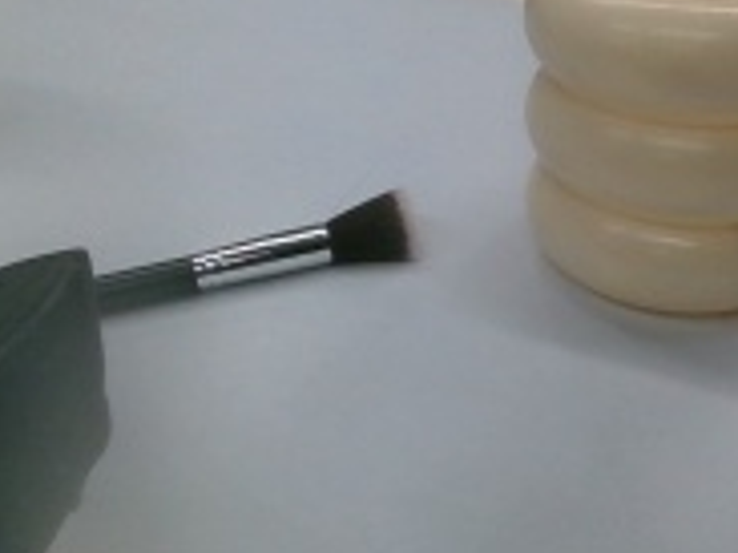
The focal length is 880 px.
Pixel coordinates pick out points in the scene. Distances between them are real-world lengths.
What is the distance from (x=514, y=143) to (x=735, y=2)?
0.16m

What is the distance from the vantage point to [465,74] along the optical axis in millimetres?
432

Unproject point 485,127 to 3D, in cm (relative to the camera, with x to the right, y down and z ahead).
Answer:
(5.2, -6.6, 38.1)

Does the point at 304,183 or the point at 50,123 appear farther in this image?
the point at 50,123

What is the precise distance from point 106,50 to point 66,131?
0.347 feet

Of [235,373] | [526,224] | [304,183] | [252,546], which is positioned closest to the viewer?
[252,546]

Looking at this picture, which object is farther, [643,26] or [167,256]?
[167,256]

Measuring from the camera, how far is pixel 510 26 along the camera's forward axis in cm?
47.9

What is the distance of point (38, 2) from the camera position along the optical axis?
0.59 m

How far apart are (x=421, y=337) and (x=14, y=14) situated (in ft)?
1.42

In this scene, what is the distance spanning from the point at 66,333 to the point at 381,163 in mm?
288

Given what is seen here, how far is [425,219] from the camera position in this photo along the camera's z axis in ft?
1.06

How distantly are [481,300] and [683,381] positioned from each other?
0.07 m

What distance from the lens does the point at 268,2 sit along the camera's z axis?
548 millimetres

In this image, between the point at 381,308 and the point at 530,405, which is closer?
the point at 530,405

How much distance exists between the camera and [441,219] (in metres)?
0.32

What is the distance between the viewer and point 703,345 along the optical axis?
0.830ft

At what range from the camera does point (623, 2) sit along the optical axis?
0.22 meters

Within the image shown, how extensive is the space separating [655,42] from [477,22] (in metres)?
0.29

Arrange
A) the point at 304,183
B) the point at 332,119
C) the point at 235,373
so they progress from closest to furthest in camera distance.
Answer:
1. the point at 235,373
2. the point at 304,183
3. the point at 332,119

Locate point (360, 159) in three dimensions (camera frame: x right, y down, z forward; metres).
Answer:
(-0.003, -0.049, 0.368)

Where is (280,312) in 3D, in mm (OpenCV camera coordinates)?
(-28, 11, 288)

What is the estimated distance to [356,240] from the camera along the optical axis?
0.30 meters
